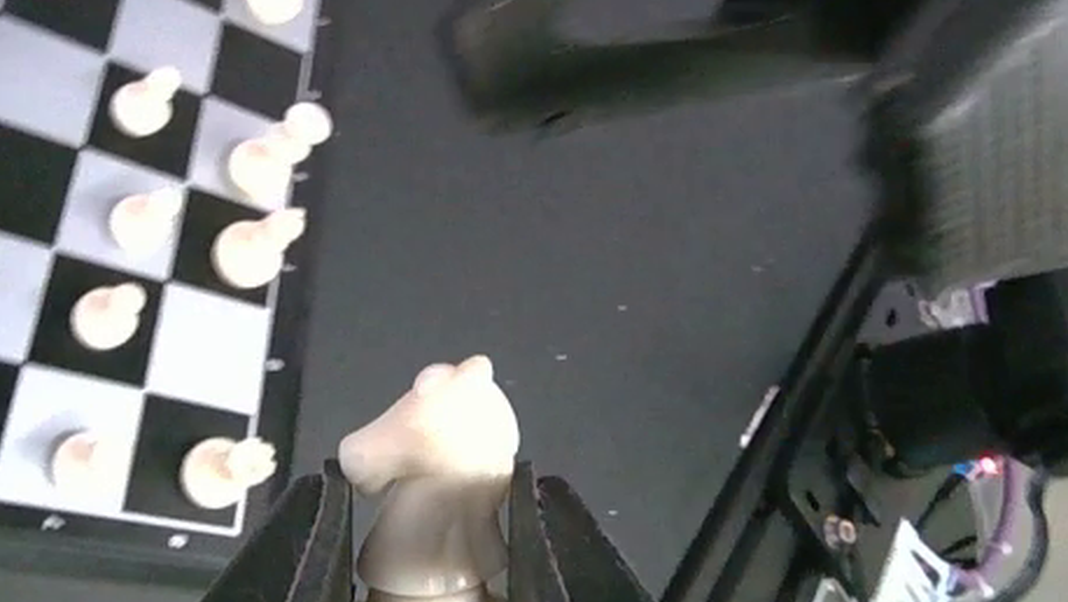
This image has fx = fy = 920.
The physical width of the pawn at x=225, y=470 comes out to 0.7 inches.
